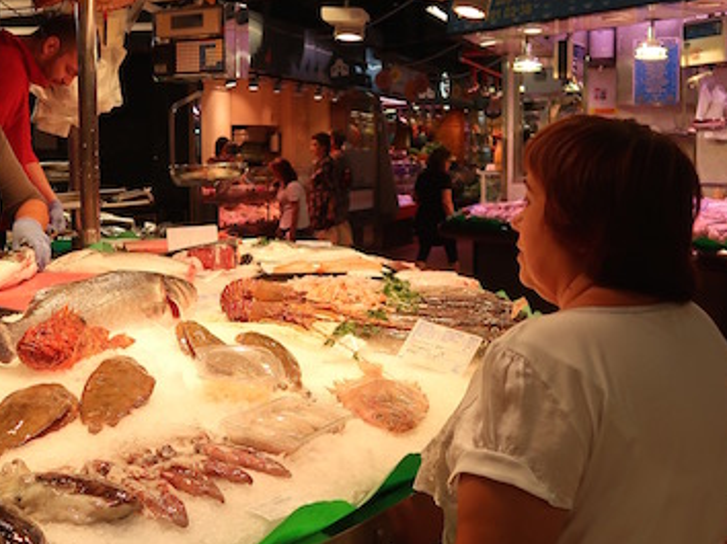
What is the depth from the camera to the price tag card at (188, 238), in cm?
455.7
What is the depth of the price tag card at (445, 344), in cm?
269.9
